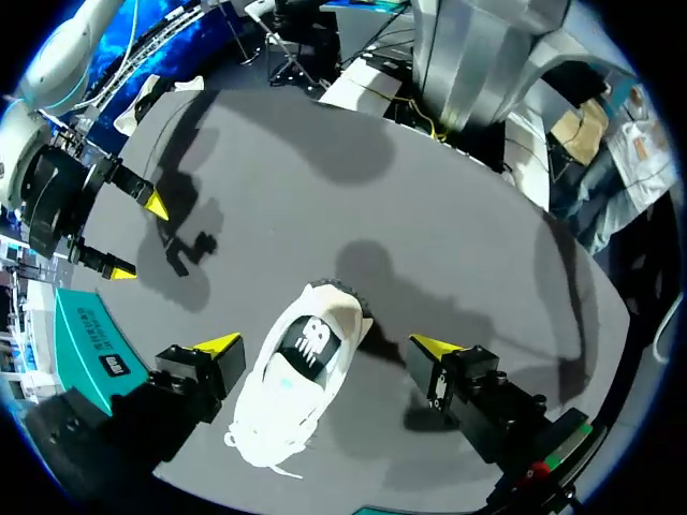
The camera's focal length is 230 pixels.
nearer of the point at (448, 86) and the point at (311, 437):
The point at (311, 437).
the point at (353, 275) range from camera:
28.8 centimetres.
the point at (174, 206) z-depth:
33.8 centimetres.
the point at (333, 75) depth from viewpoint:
116.4 centimetres.
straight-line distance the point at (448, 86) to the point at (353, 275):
55.7 centimetres.
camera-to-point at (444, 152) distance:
30.4 centimetres.
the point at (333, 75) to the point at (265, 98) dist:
120.4 centimetres.
